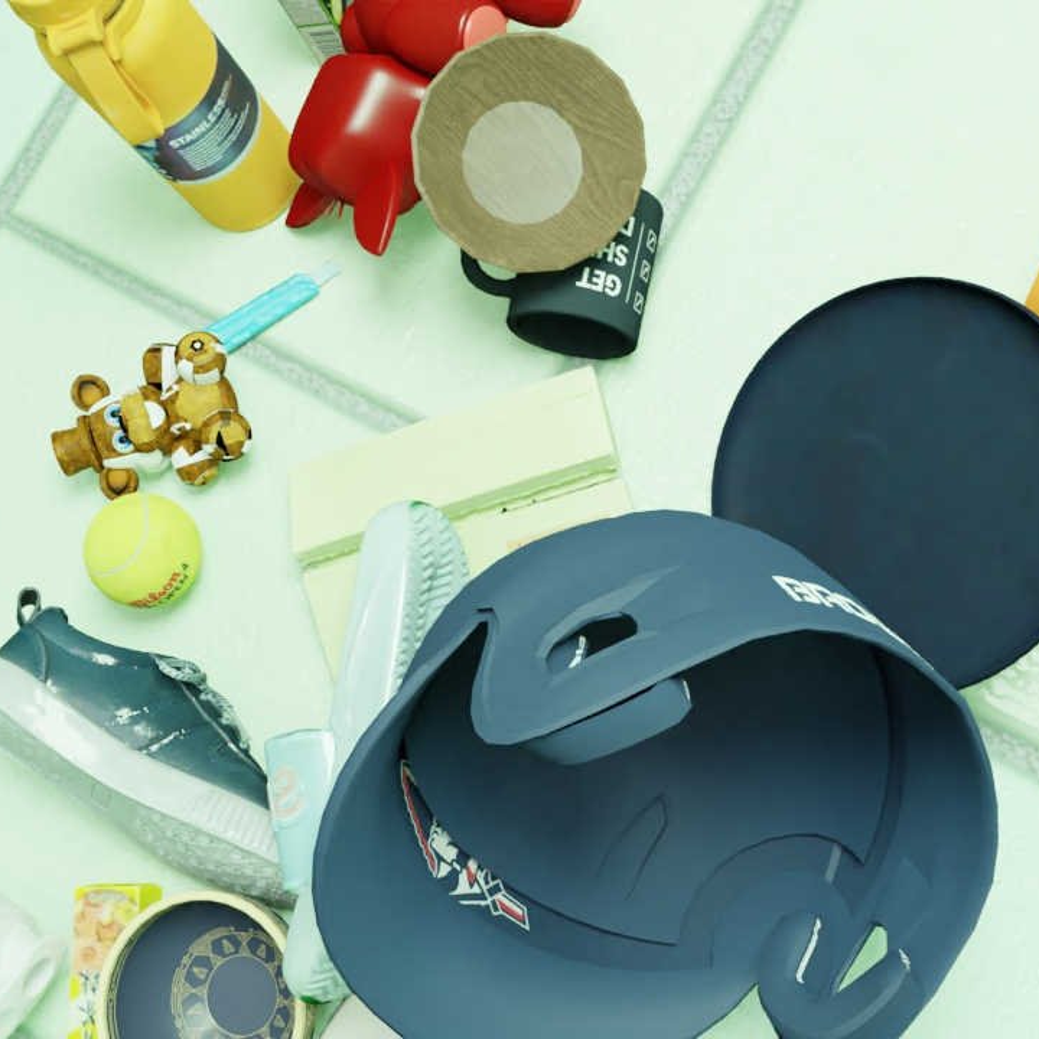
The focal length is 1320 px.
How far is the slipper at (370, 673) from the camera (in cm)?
65.4
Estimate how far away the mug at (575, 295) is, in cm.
70.6
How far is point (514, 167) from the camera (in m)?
0.645
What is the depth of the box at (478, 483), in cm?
71.5
